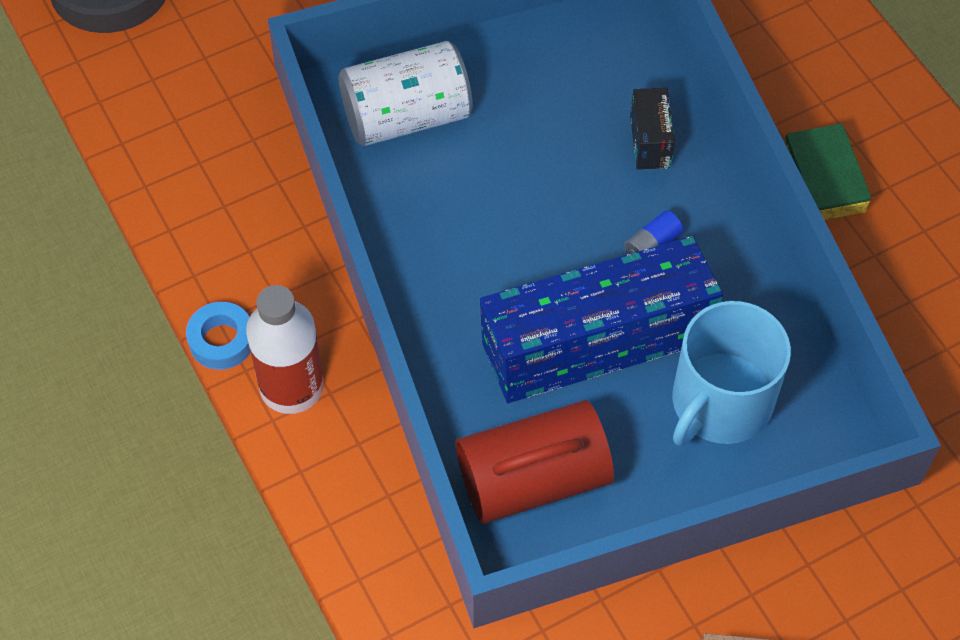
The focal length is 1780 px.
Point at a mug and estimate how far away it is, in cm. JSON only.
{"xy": [535, 461], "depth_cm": 139.9}
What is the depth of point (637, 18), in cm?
174.8
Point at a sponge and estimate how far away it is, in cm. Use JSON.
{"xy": [829, 170], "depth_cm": 163.2}
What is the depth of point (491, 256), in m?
1.612
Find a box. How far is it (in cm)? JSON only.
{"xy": [595, 318], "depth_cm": 149.5}
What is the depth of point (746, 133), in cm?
163.8
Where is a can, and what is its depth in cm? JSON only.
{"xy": [405, 93], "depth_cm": 161.9}
